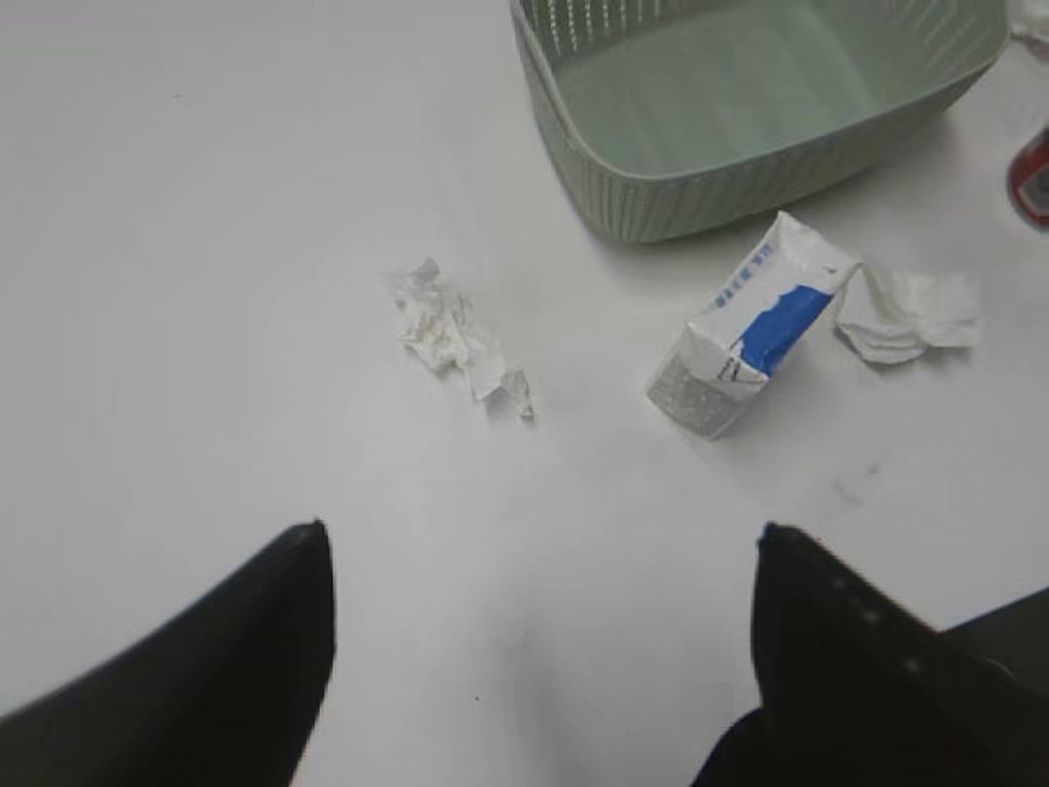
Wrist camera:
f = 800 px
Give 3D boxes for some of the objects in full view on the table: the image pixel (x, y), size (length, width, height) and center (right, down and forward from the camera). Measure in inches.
1. crumpled white tissue: [441, 328], [3.6, 1.5, 1.6], [-1.3, -0.8, 15.5] in

